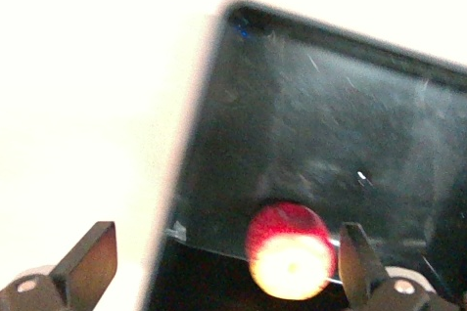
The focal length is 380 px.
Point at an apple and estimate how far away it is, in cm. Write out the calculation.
Position in the image: (290, 249)
Opposite edges: (269, 205), (308, 298)
Apparent span = √((308 - 269)² + (298 - 205)²) = 101 px
True span ≈ 7.8 cm
Distance = focal length · true span / apparent span = 380 · 7.8 / 101 = 29.3 cm
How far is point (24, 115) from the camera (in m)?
0.34
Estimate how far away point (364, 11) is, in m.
0.32
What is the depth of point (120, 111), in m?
0.33
